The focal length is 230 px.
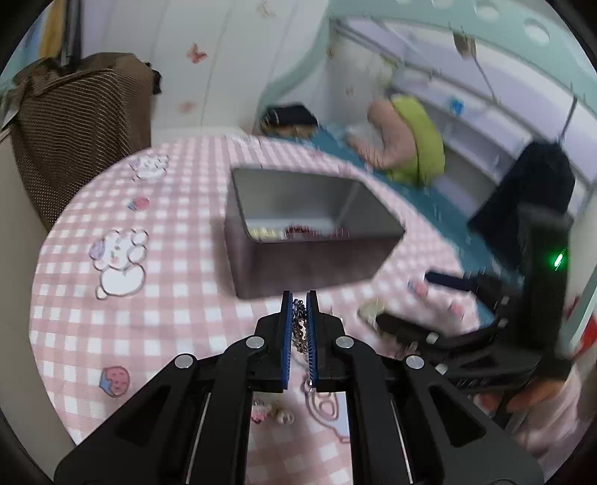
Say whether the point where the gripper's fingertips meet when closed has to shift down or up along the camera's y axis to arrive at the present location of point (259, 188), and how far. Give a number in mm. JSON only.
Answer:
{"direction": "up", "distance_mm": 84}

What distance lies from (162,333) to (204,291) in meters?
0.05

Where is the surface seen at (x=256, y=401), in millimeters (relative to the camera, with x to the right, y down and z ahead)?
(-28, 104, 120)

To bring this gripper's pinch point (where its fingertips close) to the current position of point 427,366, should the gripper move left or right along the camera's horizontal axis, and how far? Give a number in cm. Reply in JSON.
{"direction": "right", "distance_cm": 4.4}

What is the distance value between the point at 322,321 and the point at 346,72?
6.323 ft

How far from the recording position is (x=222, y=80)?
1.11m

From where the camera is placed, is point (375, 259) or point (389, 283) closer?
point (375, 259)

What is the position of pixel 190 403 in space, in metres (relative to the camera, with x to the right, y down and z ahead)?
(-0.033, 0.050, 0.051)

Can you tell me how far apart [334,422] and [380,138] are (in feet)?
5.20

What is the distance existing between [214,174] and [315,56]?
152.4 centimetres

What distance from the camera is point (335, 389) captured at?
66mm

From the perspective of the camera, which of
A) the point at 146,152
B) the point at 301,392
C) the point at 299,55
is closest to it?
the point at 301,392

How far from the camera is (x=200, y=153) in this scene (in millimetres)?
334

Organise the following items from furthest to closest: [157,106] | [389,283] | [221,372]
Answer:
[157,106] > [389,283] > [221,372]

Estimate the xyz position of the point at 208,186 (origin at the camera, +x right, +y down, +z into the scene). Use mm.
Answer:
(-115, -68, 272)

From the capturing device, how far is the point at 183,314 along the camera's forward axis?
0.488ft

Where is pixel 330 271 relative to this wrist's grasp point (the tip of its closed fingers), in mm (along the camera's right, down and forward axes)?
(26, -9, 54)

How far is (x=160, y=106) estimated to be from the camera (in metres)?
1.02

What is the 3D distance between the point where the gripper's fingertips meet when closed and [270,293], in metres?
0.05

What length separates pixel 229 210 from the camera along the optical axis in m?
0.19

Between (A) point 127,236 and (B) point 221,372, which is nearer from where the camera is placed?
(B) point 221,372

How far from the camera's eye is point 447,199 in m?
1.52

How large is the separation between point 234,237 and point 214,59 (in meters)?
1.43

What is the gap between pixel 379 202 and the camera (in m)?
0.22

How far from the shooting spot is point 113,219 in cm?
18.5

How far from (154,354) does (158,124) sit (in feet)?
4.86
